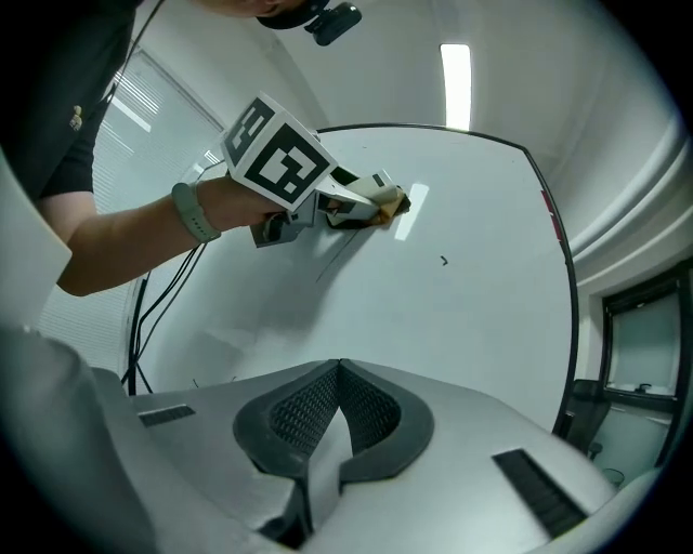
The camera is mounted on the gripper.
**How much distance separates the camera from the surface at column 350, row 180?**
9.4 inches

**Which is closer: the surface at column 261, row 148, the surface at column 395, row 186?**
the surface at column 261, row 148

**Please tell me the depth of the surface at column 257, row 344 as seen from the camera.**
8.5 inches

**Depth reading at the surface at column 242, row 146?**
3.6 inches

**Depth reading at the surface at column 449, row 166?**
9.1 inches

